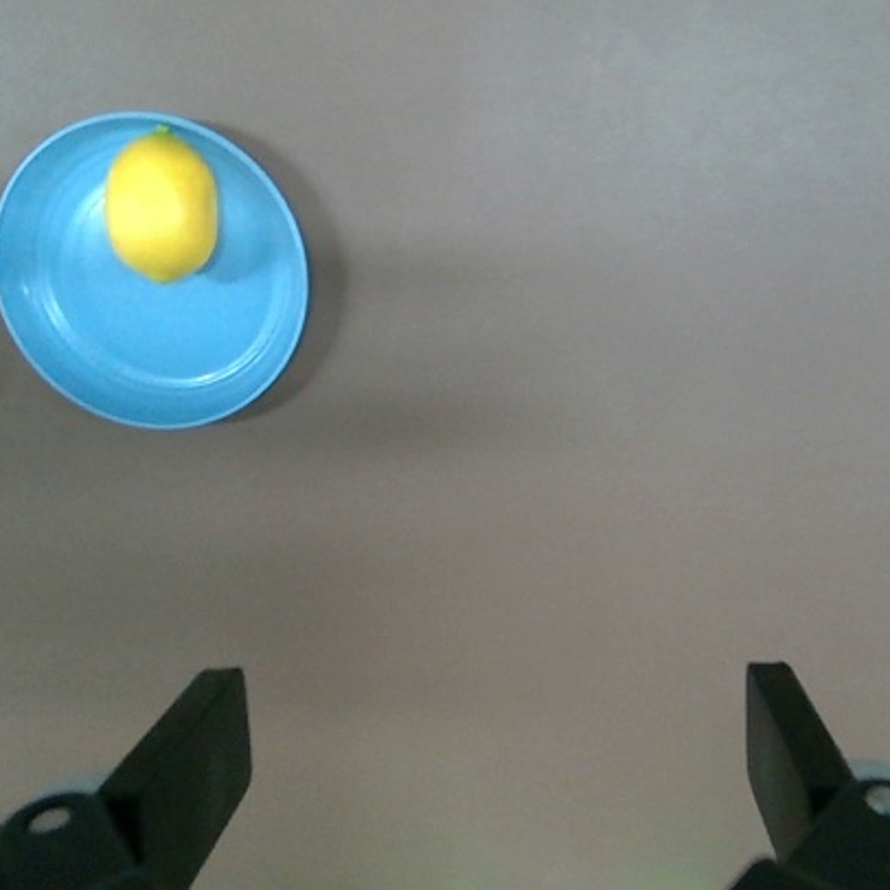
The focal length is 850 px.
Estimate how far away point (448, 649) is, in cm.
61.3
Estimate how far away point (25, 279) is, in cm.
53.3
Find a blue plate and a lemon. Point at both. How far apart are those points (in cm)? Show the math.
Blue plate: at (178, 343), depth ≈ 55.3 cm
Lemon: at (163, 207), depth ≈ 48.6 cm
Offset across the image ≈ 7.9 cm
Depth offset = 55.3 − 48.6 = 6.7 cm
Straight-line distance = √(offset across the image² + depth offset²) = √(7.9² + 6.7²) = 10.4 cm
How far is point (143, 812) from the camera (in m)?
0.113
